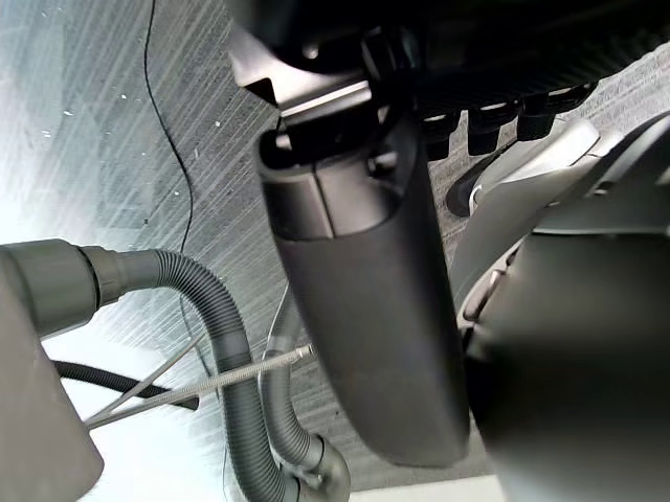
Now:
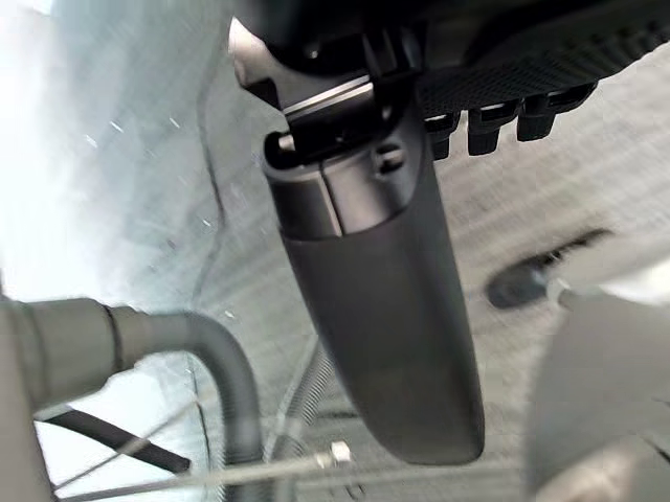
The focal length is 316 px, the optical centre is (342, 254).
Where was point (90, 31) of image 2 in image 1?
[21, 19]
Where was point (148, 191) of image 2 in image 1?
[111, 172]
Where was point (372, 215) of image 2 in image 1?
moved
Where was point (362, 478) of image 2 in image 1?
hidden
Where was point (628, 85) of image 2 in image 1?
out of view
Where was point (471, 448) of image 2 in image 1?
on the gripper
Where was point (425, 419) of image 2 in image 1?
on the gripper
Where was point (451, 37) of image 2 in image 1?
on the gripper
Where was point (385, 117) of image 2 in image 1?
on the gripper
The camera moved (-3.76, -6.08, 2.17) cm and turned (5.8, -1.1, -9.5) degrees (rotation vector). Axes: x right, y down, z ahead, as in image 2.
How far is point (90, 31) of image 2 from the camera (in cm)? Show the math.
Same point in image 1: (21, 19)
Lens distortion: too large to triangulate
Depth by eye ≈ 89.3 cm
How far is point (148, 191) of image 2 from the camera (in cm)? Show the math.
Same point in image 1: (111, 172)
Lens distortion: small
Without the rotation = (111, 172) rotated by (-5.8, 1.1, 9.5) degrees = (139, 171)
Disparity in y = 171 − 191 = -20 px
Pixels from centre = 171 − 254 = -83 px
Depth = (focal length × move down − pixels from centre × move ahead) ÷ disparity = (316 × (-6.08) − (-83) × 2.17) ÷ (-20) = (-1921.28 − (-180.11)) ÷ (-20) = -1741.17 ÷ (-20) = 87.1 cm
